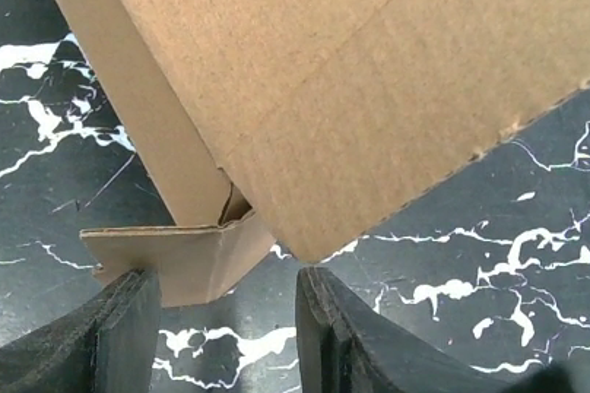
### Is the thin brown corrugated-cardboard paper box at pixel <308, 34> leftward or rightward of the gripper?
right

